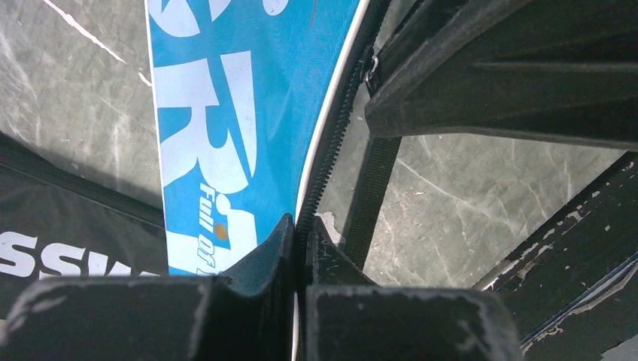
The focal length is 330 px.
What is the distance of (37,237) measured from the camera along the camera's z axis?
0.899ft

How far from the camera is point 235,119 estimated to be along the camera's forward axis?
18.6cm

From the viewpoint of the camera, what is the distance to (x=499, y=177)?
0.245 m

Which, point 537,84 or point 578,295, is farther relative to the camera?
point 578,295

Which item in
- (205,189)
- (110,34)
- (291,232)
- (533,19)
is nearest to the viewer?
(533,19)

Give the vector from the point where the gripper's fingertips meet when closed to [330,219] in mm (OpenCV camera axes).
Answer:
(16, 13, 117)

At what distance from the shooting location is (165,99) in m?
0.218

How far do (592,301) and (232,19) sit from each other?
0.334 m

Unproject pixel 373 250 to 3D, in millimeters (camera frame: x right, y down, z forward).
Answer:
(46, 56, 269)

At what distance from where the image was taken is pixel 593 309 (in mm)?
259

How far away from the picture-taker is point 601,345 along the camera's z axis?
26.6cm

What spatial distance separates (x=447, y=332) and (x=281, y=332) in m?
0.043

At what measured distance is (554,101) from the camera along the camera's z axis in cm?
8.5

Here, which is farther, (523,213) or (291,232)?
(523,213)

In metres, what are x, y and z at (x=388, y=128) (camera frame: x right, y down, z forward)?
(0.022, -0.017, 0.101)

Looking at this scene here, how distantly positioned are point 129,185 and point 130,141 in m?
0.038

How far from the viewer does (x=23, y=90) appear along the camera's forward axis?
263mm

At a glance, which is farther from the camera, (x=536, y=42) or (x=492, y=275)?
(x=492, y=275)

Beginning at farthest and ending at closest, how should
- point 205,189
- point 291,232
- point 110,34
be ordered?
point 110,34, point 205,189, point 291,232

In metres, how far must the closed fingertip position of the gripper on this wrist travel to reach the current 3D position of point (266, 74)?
0.077

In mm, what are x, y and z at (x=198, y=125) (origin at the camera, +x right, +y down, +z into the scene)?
(-75, -36, 205)

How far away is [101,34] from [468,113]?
0.276 m

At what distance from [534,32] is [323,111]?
0.202ft

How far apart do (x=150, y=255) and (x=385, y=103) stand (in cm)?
24.5

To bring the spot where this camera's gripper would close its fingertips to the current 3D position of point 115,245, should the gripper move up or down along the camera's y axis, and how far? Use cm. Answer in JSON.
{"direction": "down", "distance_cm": 3.5}

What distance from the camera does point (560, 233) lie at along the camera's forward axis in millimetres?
250

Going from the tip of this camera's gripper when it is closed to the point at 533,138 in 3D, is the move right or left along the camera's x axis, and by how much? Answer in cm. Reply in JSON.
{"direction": "right", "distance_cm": 6.6}
